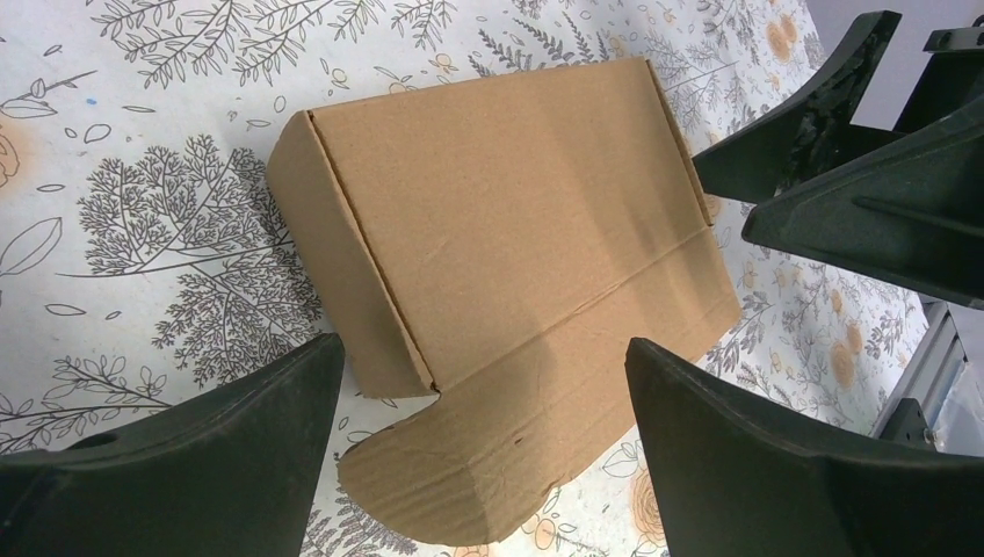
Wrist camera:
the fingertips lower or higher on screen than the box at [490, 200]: lower
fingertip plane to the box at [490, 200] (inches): 2.1
